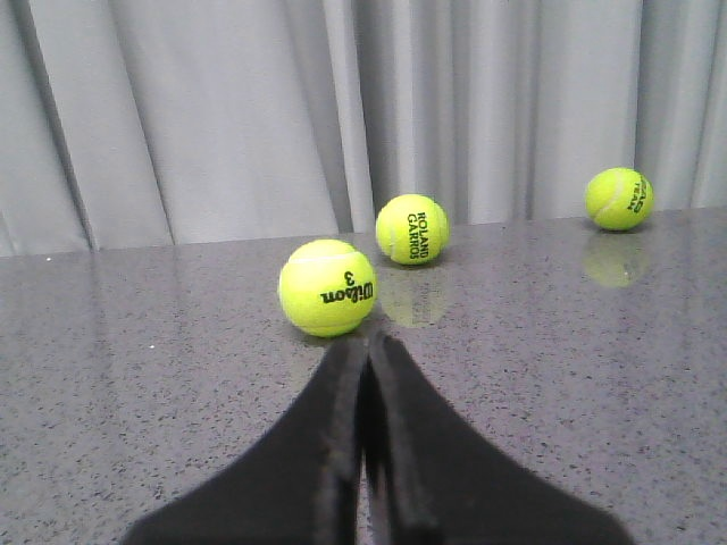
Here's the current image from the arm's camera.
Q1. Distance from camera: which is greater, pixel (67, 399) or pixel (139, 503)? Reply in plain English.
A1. Of pixel (67, 399) and pixel (139, 503), the one with the larger depth is pixel (67, 399).

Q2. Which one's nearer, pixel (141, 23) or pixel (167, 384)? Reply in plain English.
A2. In the comparison between pixel (141, 23) and pixel (167, 384), the closer to the camera is pixel (167, 384).

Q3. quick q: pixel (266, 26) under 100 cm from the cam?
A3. Yes

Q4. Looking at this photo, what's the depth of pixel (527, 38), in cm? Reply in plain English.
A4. In this image, the depth of pixel (527, 38) is roughly 61.9 cm.

